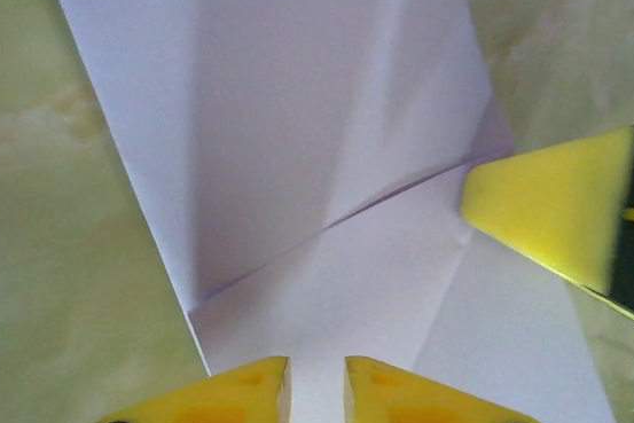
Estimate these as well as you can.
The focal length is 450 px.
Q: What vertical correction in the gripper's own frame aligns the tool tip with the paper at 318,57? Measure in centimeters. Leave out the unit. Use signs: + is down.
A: -5.1
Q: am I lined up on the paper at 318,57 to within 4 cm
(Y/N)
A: N.
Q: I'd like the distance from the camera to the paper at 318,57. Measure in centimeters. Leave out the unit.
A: 11.0
